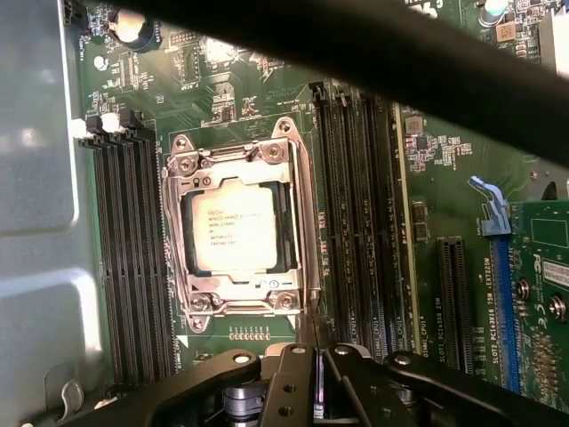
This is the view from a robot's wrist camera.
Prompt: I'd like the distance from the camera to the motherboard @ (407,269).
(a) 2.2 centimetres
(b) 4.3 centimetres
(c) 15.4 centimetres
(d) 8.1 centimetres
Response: (c) 15.4 centimetres

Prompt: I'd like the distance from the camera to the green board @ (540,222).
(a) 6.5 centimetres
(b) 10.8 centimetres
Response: (b) 10.8 centimetres

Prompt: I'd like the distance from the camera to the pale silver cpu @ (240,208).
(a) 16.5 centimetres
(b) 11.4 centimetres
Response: (a) 16.5 centimetres

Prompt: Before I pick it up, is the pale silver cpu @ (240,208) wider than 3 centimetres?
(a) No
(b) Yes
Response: (b) Yes

